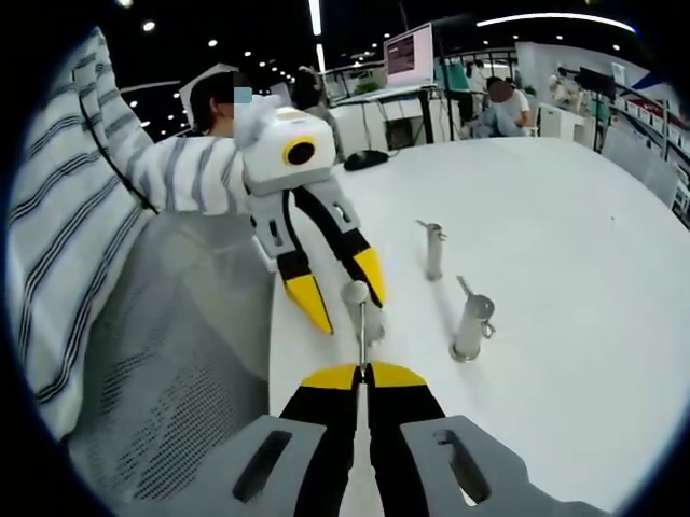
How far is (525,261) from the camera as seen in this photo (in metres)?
0.212

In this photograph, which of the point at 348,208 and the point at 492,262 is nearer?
the point at 348,208

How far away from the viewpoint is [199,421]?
12.5cm

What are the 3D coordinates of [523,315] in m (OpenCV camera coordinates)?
(0.157, 0.049, 0.169)

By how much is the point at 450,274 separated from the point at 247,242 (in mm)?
268

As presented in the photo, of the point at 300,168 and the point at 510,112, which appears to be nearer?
the point at 300,168

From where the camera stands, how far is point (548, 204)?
0.902ft

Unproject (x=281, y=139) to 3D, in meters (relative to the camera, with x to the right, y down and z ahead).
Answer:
(-0.053, -0.088, 0.139)

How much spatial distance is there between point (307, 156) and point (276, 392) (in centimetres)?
20.0

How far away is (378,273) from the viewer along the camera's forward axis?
0.188 metres

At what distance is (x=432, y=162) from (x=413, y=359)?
44.6 cm

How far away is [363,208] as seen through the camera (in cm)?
36.7

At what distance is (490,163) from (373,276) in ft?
1.440

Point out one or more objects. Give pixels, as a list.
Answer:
- cotter pin (363, 329)

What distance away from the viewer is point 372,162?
1.646 ft

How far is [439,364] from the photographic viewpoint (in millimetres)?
163

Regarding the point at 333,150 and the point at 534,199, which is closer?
the point at 333,150

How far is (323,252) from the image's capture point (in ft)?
0.992
